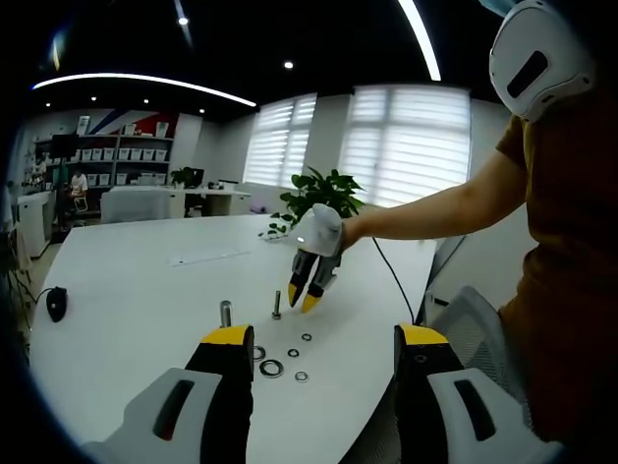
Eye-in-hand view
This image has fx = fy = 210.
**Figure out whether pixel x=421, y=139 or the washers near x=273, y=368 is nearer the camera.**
the washers near x=273, y=368

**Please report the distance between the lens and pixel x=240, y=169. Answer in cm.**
410.9 centimeters

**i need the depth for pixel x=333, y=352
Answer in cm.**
31.1 centimeters

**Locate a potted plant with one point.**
x=322, y=198

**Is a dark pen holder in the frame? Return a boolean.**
false

